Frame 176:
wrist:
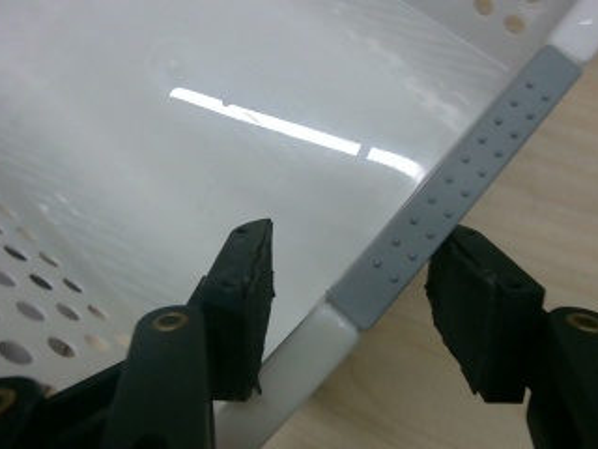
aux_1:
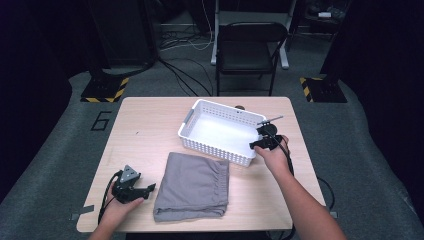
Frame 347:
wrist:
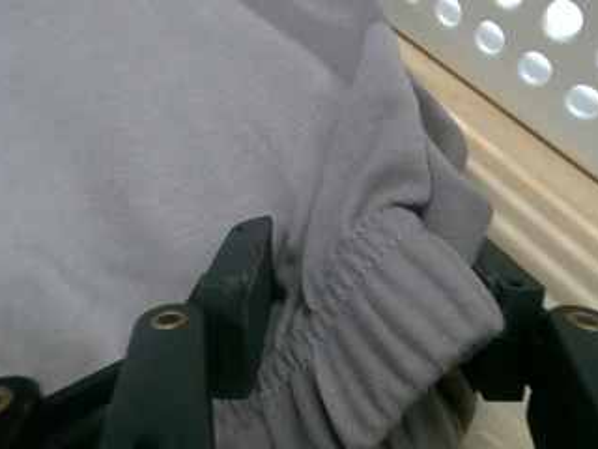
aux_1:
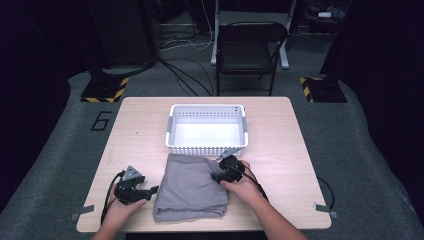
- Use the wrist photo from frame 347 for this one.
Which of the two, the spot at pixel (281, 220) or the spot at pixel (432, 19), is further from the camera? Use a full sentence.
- Of the spot at pixel (281, 220) and the spot at pixel (432, 19), the one sitting further away is the spot at pixel (432, 19).
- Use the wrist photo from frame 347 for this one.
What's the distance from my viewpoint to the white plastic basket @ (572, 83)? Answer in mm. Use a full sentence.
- The white plastic basket @ (572, 83) sits 98 millimeters from the camera.
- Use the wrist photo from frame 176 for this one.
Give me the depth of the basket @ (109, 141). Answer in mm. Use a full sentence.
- The estimated depth of the basket @ (109, 141) from the camera is 199 millimeters.
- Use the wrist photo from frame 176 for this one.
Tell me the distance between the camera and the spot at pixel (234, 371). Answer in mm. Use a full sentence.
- Relative to the camera, the spot at pixel (234, 371) sits at a depth of 73 millimeters.
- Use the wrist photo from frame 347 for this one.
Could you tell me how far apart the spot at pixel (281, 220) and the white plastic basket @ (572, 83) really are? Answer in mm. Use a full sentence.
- The Euclidean distance from the spot at pixel (281, 220) to the white plastic basket @ (572, 83) measures 80 millimeters.
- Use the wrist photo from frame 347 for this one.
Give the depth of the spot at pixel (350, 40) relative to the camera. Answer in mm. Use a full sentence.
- The distance from the camera to the spot at pixel (350, 40) comes out to 112 millimeters.
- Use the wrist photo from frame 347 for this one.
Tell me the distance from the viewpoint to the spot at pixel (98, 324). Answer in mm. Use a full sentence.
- The range from the camera to the spot at pixel (98, 324) is 97 millimeters.
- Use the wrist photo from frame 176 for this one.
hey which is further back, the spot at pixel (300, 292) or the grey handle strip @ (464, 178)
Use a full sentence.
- Given the spot at pixel (300, 292) and the grey handle strip @ (464, 178), the farther one from the lens is the spot at pixel (300, 292).
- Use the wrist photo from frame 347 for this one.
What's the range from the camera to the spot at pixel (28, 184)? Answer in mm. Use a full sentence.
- The spot at pixel (28, 184) is at a depth of 115 millimeters.
